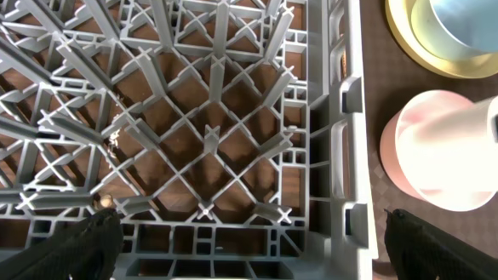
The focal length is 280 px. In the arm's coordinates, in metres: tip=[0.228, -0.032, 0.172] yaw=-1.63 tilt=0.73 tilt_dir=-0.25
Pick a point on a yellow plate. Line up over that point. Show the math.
Yellow plate: at (484, 65)
Spot straight below the gripper: (218, 208)
Gap right in the picture ≈ 0.321 m
Gap up in the picture ≈ 0.172 m
Picture right, in the arm's axes = (cos(yaw), sin(yaw)) = (cos(-1.63), sin(-1.63)) = (-0.059, -0.998)
Picture up, in the arm's axes = (-sin(yaw), cos(yaw)) = (0.998, -0.059)
Move = gap right × picture right + gap up × picture up = 0.321 × (-0.059, -0.998) + 0.172 × (0.998, -0.059) = (0.153, -0.331) m
Goal = tip + move = (0.228, -0.032) + (0.153, -0.331) = (0.381, -0.363) m
Distance to move = √(0.153² + (-0.331)²) = 0.365 m
Lined up to begin with (within 0.02 m)? 0.365 ≥ 0.02, so no
